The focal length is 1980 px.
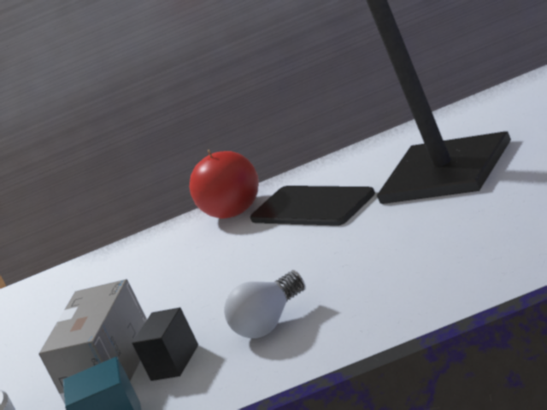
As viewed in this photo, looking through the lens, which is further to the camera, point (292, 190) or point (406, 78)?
point (292, 190)

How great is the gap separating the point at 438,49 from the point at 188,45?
339 millimetres

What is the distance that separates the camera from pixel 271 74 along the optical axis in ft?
8.77

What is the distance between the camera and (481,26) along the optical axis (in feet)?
8.77

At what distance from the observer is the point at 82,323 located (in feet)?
6.77

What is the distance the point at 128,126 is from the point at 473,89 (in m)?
0.47

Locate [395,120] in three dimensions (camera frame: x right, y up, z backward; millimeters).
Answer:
(167, 115, -2716)

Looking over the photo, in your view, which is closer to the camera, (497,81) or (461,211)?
(461,211)

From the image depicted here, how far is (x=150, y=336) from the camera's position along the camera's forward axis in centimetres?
202.9

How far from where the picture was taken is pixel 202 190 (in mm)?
2297

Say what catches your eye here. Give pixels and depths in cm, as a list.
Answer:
- bulb [261, 304]: 201.2 cm
- phone [313, 205]: 225.5 cm

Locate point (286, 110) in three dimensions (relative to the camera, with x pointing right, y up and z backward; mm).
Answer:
(18, 128, -2695)

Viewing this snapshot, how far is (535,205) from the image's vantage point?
6.765 ft

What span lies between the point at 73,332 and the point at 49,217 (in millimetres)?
692

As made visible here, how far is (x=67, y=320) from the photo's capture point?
2.08 m

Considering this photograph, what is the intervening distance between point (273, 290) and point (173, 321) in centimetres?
10.9

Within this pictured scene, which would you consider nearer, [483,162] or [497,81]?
[483,162]

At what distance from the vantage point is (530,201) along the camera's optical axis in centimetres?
207.5
